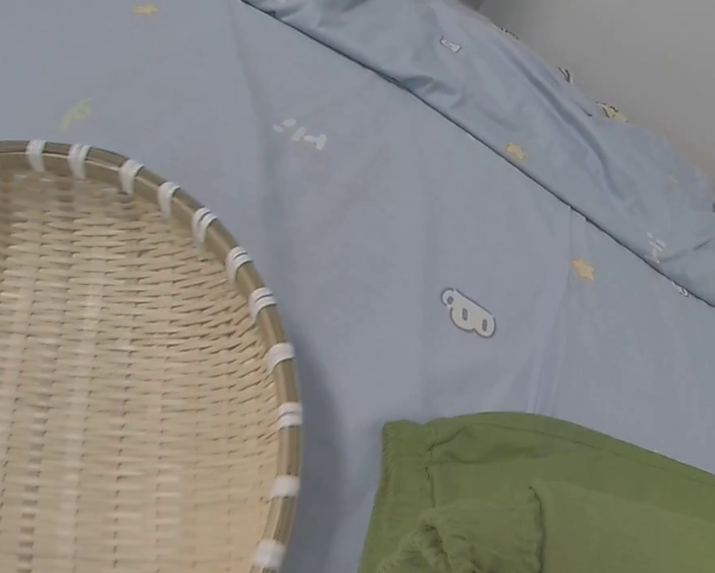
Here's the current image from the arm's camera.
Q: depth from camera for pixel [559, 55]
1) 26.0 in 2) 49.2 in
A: 2)
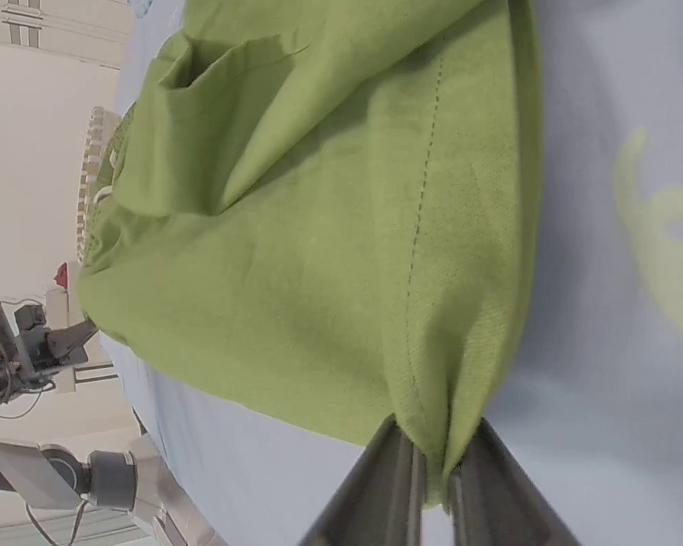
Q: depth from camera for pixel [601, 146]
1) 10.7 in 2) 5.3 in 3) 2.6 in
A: 3)
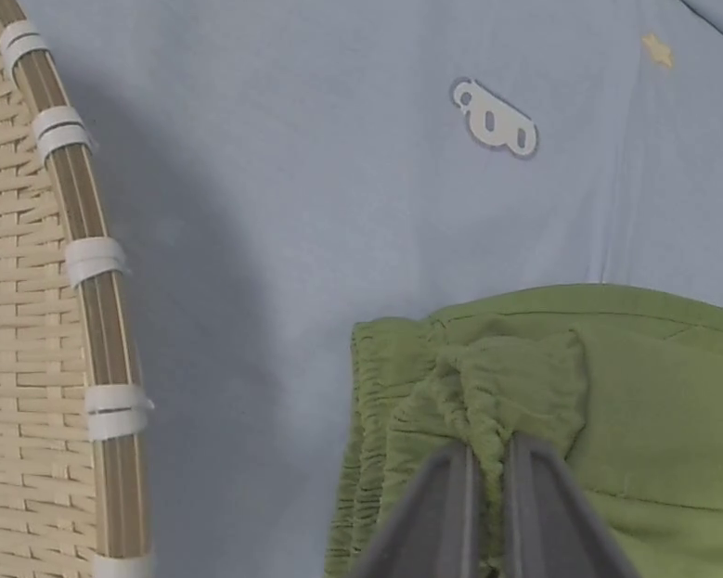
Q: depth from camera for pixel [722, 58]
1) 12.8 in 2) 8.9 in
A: 1)
